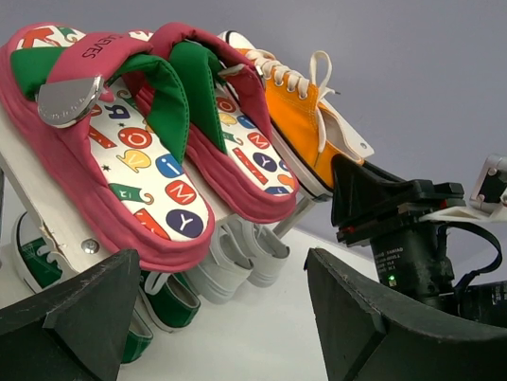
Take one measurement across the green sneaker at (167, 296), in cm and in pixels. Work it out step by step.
Physical size ≈ 6.4 cm
Edge pixels: (148, 309), (186, 284)
Apparent size = √((186 - 148)² + (309 - 284)²) = 45 px
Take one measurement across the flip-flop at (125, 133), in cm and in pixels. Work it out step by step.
Physical size ≈ 11.4 cm
Edge pixels: (57, 181), (184, 93)
Apparent size = √((184 - 57)² + (181 - 93)²) = 155 px
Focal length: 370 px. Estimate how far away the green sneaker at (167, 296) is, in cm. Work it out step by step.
Depth = focal length × physical size / apparent size = 370 × 6.4 / 45 = 52.6 cm
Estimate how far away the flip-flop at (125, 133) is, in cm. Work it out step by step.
Depth = focal length × physical size / apparent size = 370 × 11.4 / 155 = 27.2 cm
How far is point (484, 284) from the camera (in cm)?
26.3
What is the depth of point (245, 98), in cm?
37.0
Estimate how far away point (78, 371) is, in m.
0.09
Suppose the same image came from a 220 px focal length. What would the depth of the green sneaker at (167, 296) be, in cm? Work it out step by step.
Depth = focal length × physical size / apparent size = 220 × 6.4 / 45 = 31.3 cm
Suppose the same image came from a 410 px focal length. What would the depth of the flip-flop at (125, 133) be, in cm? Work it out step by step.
Depth = focal length × physical size / apparent size = 410 × 11.4 / 155 = 30.2 cm
